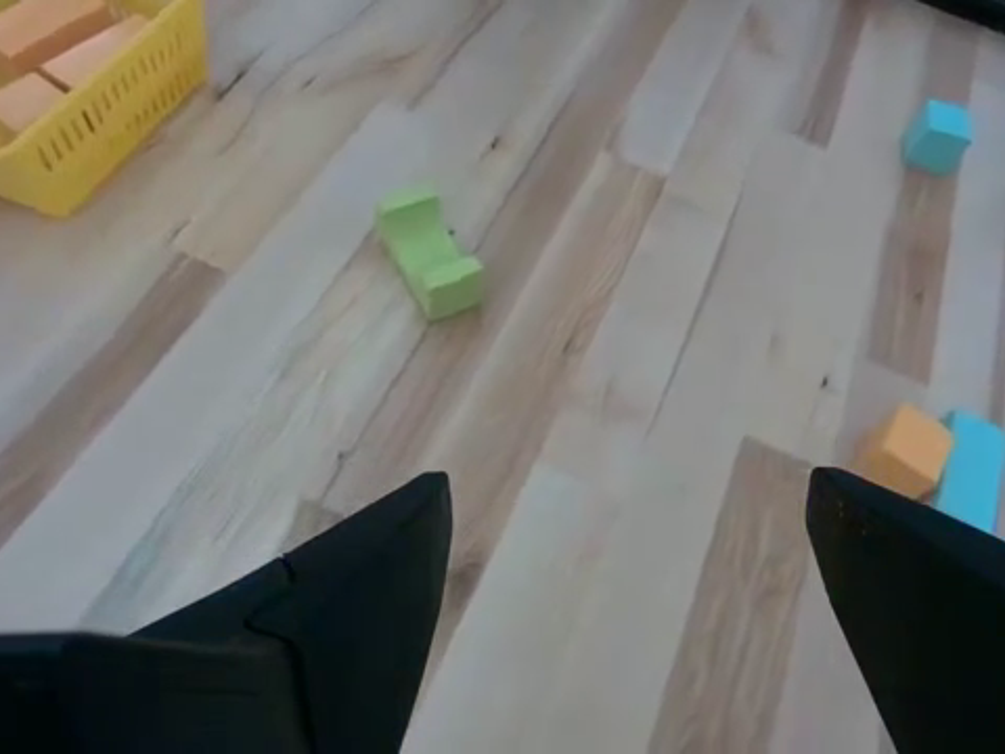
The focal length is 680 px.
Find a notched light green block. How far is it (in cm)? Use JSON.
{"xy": [442, 273], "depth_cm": 32.1}
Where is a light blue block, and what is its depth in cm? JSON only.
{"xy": [934, 143], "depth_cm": 43.5}
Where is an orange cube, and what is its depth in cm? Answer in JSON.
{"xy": [907, 447], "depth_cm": 31.2}
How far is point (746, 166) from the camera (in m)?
0.427
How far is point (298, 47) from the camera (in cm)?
41.9
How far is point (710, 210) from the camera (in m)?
0.404
